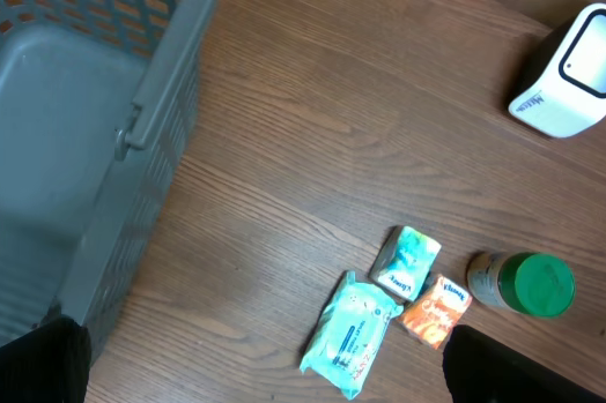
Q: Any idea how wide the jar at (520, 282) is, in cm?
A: 6.1
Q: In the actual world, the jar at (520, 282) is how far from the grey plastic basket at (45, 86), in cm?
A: 55.8
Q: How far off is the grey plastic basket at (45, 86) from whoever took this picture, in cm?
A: 42.5
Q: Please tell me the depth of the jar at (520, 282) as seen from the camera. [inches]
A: 15.0
